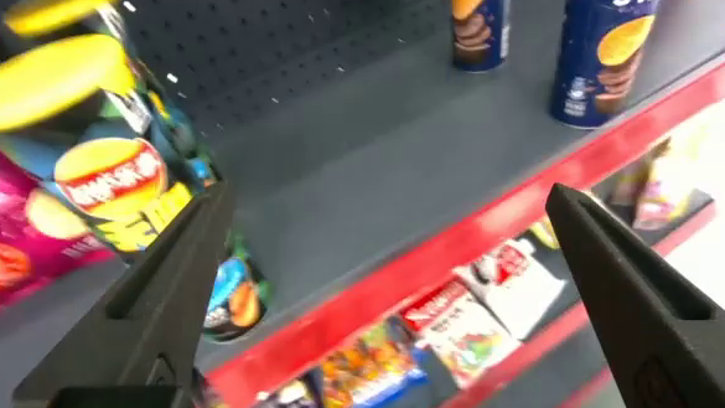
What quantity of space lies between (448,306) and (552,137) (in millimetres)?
387

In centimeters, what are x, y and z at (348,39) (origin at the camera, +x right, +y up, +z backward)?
(-1.7, 21.3, -52.6)

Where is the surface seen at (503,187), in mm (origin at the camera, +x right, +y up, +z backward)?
(120, 13, -341)

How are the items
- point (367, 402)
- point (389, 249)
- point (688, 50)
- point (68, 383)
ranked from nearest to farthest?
point (68, 383) < point (389, 249) < point (688, 50) < point (367, 402)

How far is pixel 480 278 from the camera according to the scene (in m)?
0.704

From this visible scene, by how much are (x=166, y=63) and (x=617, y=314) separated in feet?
1.572

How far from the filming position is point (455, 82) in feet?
1.553

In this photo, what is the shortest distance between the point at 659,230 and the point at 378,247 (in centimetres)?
70.8

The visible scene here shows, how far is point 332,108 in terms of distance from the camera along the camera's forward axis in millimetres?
490

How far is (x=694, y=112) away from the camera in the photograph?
394 millimetres

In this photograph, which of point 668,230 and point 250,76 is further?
point 668,230

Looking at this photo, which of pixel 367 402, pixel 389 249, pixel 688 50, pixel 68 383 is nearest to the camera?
pixel 68 383

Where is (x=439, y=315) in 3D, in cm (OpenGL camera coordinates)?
(13.1, -18.8, -67.4)

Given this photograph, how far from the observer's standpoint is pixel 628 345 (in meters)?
0.087

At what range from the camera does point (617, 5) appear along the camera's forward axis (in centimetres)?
30.8

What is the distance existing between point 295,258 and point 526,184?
0.206m

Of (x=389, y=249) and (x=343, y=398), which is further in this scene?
(x=343, y=398)

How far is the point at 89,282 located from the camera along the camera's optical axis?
373 millimetres

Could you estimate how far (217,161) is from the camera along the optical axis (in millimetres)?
462

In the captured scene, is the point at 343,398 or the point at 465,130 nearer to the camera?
the point at 465,130

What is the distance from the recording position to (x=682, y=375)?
71mm

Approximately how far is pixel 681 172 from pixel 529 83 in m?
0.466

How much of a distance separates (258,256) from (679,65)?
17.88 inches
